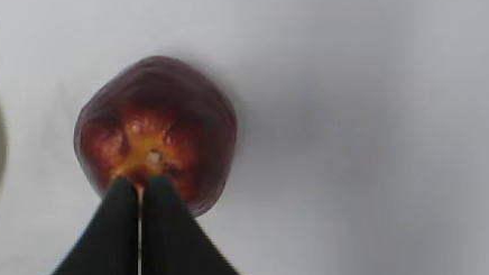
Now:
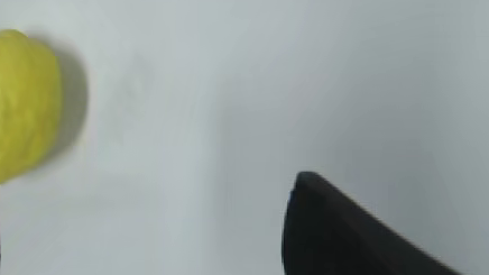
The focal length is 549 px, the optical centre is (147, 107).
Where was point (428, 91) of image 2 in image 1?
[248, 33]
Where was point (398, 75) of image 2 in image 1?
[215, 19]
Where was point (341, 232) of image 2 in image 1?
on the gripper
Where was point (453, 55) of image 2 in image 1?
out of view
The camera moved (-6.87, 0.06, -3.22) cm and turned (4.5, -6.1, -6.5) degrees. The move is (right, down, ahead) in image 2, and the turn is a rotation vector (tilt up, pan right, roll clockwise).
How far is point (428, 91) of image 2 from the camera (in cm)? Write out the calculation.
Same point in image 1: (248, 33)
Lens distortion: small
Corrected for the turn = (248, 33) rotated by (-4.5, 6.1, 6.5) degrees = (314, 91)
Shift in x = 314 - 428 = -114 px
Pixels from centre = 314 - 147 = 167 px
Depth = (focal length × move right - pixels from centre × move ahead) / shift = (549 × (-6.87) - 167 × (-3.22)) / (-114) = (-3771.63 - (-537.74)) / (-114) = -3233.89 / (-114) = 28.4 cm
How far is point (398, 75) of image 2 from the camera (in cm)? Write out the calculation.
Same point in image 1: (215, 19)
Lens distortion: small
Corrected for the turn = (215, 19) rotated by (-4.5, 6.1, 6.5) degrees = (282, 73)
Shift in x = 282 - 398 = -116 px
Pixels from centre = 282 - 147 = 135 px
Depth = (focal length × move right - pixels from centre × move ahead) / shift = (549 × (-6.87) - 135 × (-3.22)) / (-116) = (-3771.63 - (-434.7)) / (-116) = -3336.93 / (-116) = 28.8 cm
